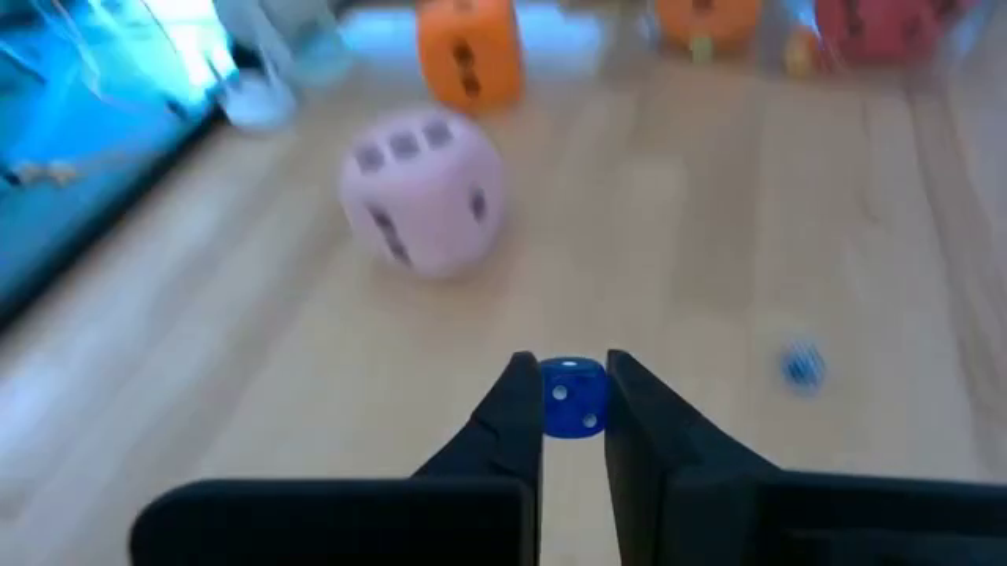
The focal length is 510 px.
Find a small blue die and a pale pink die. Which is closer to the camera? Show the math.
Small blue die: pixel (571, 396), depth ≈ 9.6 cm
Pale pink die: pixel (422, 192), depth ≈ 28.6 cm
Compare the depths: 9.6 < 28.6
Closer to the camera: small blue die
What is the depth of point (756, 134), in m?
0.38
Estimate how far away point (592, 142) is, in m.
0.41
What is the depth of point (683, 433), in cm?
7.1
